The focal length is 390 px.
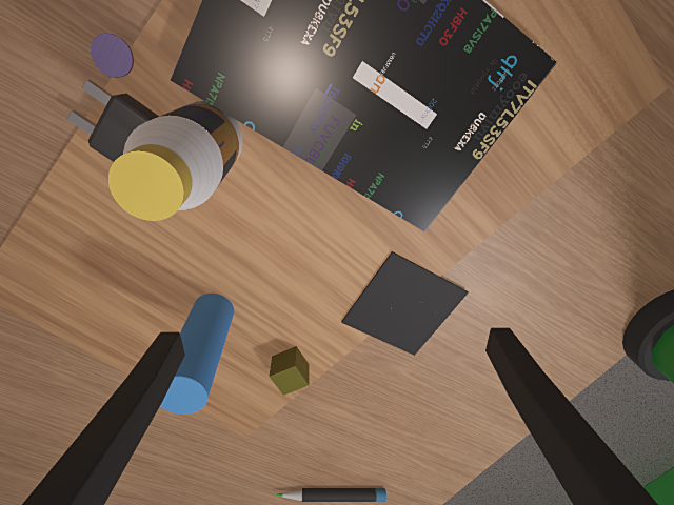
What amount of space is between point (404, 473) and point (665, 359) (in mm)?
275

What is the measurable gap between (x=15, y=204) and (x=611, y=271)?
1.500 ft

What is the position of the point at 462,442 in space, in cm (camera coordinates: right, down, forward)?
(13.3, 20.1, 41.3)

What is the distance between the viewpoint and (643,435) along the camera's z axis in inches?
66.45

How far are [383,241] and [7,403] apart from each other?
0.371m

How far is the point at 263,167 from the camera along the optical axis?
266 millimetres

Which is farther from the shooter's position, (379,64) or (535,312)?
(535,312)

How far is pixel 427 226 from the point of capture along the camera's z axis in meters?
0.274

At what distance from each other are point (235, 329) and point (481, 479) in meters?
1.894

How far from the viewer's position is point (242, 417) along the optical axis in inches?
14.79

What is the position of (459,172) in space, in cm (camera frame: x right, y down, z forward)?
(8.1, -5.3, 25.7)

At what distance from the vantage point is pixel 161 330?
32.4 cm

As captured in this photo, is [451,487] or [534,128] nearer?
[534,128]

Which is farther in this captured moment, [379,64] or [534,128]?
[534,128]

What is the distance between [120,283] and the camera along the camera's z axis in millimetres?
302

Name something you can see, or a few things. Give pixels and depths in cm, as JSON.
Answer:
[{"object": "plug", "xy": [112, 120], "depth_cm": 23.1}, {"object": "coin", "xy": [112, 55], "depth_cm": 22.9}, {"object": "book", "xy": [369, 87], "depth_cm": 23.0}, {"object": "bottle", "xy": [175, 161], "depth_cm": 16.3}, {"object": "marker", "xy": [337, 495], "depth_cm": 42.8}, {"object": "cube", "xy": [290, 370], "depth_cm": 31.9}]

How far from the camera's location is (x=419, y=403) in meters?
0.383

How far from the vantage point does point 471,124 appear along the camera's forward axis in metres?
0.243
